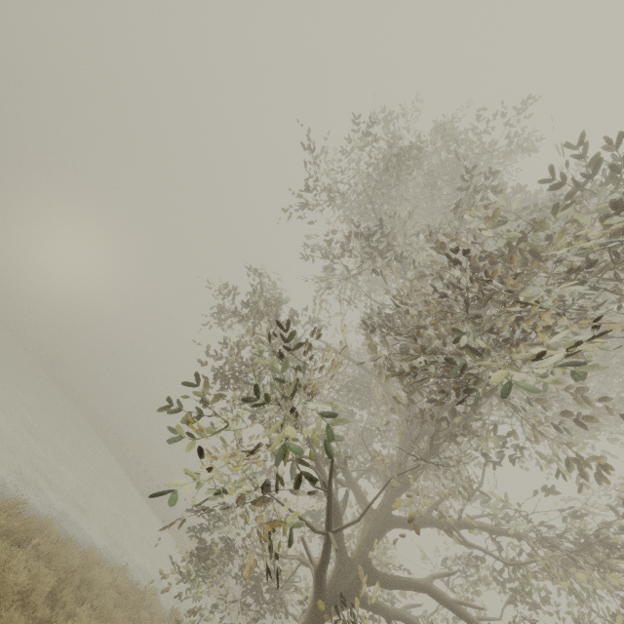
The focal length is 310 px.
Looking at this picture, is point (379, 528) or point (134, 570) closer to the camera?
point (379, 528)

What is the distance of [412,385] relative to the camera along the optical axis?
5367 millimetres

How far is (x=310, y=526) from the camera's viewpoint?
4680 mm

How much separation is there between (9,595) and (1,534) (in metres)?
2.75

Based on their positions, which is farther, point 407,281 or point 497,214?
point 407,281

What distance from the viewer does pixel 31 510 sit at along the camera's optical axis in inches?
392

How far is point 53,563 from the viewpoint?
7199mm

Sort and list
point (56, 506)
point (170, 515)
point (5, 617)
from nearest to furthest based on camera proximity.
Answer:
point (5, 617) → point (56, 506) → point (170, 515)

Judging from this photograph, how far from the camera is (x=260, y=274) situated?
30.0 feet

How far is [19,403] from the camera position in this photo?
22.3 meters

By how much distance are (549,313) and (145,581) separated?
17824 mm

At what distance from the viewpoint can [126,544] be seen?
600 inches

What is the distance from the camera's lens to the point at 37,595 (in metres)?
5.80

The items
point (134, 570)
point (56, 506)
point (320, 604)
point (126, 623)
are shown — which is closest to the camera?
point (320, 604)

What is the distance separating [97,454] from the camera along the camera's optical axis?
3030cm

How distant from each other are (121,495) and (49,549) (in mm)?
21171

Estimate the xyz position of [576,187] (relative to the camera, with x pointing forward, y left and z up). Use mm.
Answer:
(3658, -3104, 1458)

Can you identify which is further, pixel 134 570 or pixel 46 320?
pixel 46 320

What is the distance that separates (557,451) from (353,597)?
179 inches

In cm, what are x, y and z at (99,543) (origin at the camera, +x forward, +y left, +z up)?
(1238, 842, -919)
